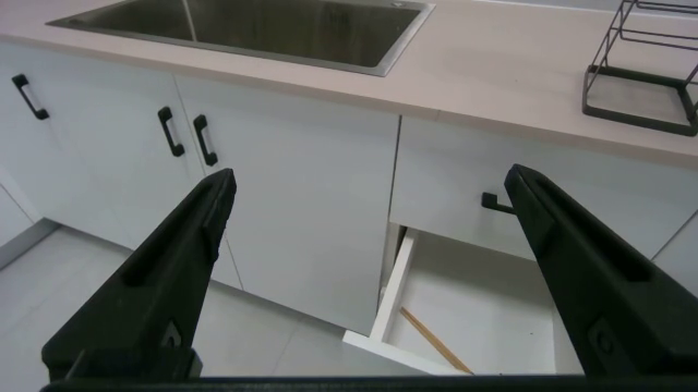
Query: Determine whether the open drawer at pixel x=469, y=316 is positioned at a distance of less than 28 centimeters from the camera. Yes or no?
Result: no
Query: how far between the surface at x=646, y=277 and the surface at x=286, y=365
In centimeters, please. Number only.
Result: 95.0
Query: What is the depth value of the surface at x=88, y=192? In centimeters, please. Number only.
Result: 92.2
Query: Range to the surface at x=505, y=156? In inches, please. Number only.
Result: 18.5
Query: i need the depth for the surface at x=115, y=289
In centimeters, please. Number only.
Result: 7.6
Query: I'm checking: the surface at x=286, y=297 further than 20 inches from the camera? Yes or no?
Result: yes
